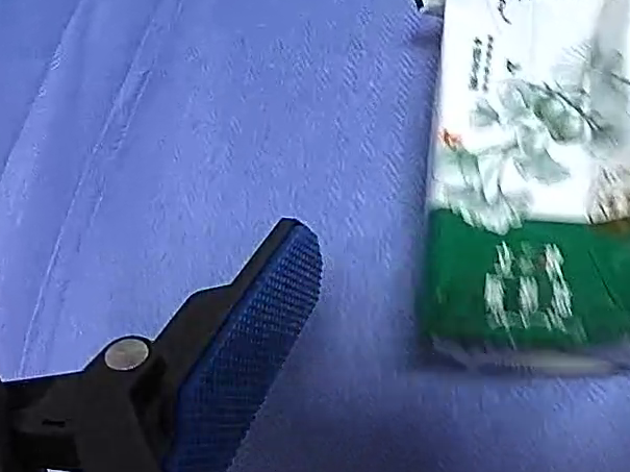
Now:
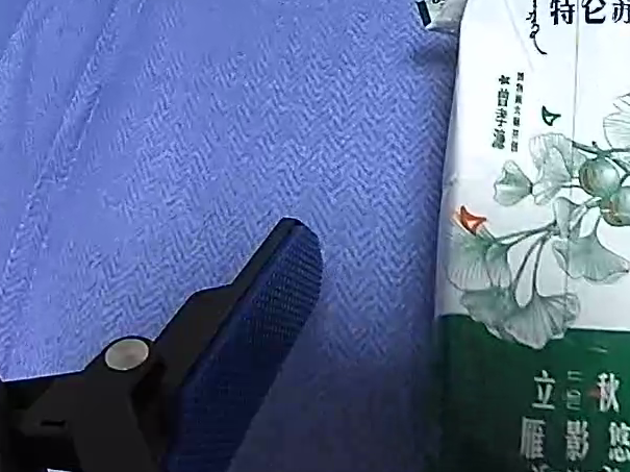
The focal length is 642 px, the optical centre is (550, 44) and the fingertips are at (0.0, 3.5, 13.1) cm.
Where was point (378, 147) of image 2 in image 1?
[381, 108]
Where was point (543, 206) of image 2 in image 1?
[506, 130]
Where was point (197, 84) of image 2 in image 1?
[231, 67]
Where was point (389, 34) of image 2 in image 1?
[391, 22]
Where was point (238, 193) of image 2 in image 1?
[267, 151]
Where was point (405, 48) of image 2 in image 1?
[404, 32]
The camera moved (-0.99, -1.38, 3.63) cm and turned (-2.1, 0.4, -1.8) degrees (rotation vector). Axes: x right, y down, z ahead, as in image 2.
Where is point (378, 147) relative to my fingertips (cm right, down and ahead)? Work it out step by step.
In image 1: (381, 108)
Lens distortion: small
With the camera's turn undone = (381, 108) rotated by (2.1, -0.4, 1.8) degrees = (375, 79)
Disparity in y = 79 - 147 = -68 px
Pixels from centre = 79 - 44 = 35 px
Depth = (focal length * move down - pixels from centre * move ahead) / disparity = (642 * (-1.38) - 35 * 3.63) / (-68) = (-885.96 - 127.05) / (-68) = -1013.01 / (-68) = 14.9 cm
Right of the camera ≈ -4.1 cm
Down from the camera ≈ 2.5 cm
From the fingertips = (right, down, depth) - fingertips = (-4.1, 2.5, 14.9) - (0.0, 3.5, 13.1) = (-4.1, -1.0, 1.8) cm
Between the fingers? no
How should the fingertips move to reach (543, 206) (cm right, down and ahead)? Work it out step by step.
In image 1: (506, 130)
Lens distortion: small
With the camera's turn undone = (506, 130) rotated by (2.1, -0.4, 1.8) degrees = (499, 105)
Disparity in y = 105 - 206 = -101 px
Pixels from centre = 105 - 44 = 61 px
Depth = (focal length * move down - pixels from centre * move ahead) / disparity = (642 * (-1.38) - 61 * 3.63) / (-101) = (-885.96 - 221.43) / (-101) = -1107.39 / (-101) = 11.0 cm
Right of the camera = (x - centre x) * depth / focal length = (543 - 550) * 11.0 / 642 = -0.1 cm
Down from the camera = (y - centre y) * depth / focal length = (206 - 44) * 11.0 / 642 = 2.8 cm
From the fingertips = (right, down, depth) - fingertips = (-0.1, 2.8, 11.0) - (0.0, 3.5, 13.1) = (-0.1, -0.7, -2.1) cm
Between the fingers? maybe
